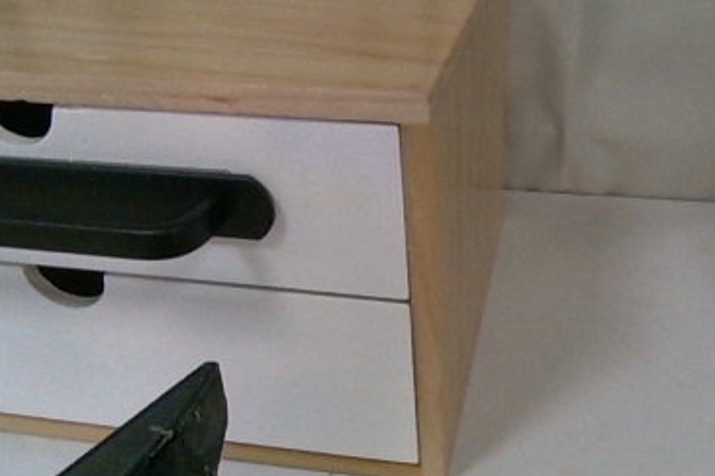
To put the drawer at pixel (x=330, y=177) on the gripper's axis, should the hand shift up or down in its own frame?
down
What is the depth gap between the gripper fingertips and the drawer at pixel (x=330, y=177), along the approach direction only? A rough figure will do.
roughly 19 centimetres
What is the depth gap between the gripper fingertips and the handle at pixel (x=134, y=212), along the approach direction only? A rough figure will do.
roughly 18 centimetres
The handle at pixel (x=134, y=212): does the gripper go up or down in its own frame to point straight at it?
down
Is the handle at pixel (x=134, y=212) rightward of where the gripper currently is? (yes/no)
no
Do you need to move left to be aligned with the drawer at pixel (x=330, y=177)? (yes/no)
yes
